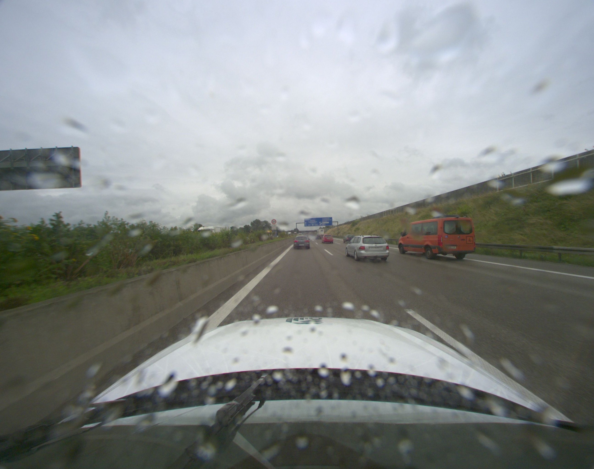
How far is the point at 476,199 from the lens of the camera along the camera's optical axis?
1187 inches

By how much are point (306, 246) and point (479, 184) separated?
2836cm

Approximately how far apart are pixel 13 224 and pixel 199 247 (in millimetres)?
7101

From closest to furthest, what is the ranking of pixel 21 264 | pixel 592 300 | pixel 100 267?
pixel 21 264 → pixel 100 267 → pixel 592 300

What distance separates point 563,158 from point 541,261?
18.7 m

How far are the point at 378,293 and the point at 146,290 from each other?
4859 mm

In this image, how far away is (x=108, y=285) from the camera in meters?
2.82

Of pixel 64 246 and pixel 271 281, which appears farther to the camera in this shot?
pixel 271 281

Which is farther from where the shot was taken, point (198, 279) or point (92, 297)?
point (198, 279)

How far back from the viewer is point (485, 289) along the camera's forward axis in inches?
232

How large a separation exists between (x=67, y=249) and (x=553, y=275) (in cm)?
1339

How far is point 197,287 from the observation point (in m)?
4.83

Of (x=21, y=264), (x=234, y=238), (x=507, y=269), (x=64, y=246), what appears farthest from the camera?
(x=234, y=238)

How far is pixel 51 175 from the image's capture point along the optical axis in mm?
16490

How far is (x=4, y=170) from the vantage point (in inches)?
628

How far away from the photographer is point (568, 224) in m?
15.3

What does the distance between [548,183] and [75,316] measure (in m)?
32.4

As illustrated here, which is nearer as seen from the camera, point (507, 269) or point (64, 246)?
point (64, 246)

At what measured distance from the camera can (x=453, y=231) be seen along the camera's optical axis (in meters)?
11.0

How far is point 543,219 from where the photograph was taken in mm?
17456

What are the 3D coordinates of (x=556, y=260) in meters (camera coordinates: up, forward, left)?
(-1.39, 11.32, -13.01)

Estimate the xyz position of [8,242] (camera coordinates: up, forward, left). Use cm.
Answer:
(-11, 273, 359)

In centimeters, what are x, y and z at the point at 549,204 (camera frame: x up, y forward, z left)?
(236, 1862, -2083)
